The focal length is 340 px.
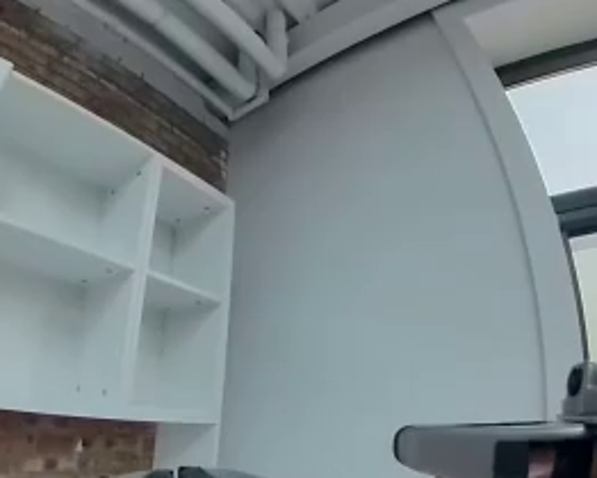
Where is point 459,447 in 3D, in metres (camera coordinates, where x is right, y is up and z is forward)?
(0.093, -0.105, 0.171)

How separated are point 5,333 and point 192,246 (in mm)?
600

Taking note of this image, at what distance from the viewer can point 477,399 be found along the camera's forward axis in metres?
0.81

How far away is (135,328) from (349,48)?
145.3cm

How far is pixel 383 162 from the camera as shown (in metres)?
1.21

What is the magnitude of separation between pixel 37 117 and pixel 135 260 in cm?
40.9

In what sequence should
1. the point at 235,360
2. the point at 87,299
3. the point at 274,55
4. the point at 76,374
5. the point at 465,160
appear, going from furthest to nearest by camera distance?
1. the point at 274,55
2. the point at 235,360
3. the point at 465,160
4. the point at 87,299
5. the point at 76,374

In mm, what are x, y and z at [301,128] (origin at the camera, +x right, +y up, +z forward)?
(27, 457, 1471)

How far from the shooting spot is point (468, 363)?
0.86 metres

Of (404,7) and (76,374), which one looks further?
(404,7)

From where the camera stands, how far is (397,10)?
1324 mm

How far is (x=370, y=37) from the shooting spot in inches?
57.82

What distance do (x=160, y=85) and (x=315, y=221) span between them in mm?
886

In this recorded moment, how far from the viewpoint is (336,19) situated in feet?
4.67

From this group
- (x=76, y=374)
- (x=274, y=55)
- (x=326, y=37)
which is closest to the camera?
(x=76, y=374)

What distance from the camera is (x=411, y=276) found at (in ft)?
3.36

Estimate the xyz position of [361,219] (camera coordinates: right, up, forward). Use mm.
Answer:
(202, 63, 1174)

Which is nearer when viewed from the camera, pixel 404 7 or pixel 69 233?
pixel 69 233

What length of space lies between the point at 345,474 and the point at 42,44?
1.66m

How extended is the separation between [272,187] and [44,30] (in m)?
1.05

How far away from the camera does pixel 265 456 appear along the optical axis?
97.4cm

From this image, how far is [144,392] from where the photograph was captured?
33.14 inches

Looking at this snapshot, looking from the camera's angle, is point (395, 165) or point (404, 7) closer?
point (395, 165)
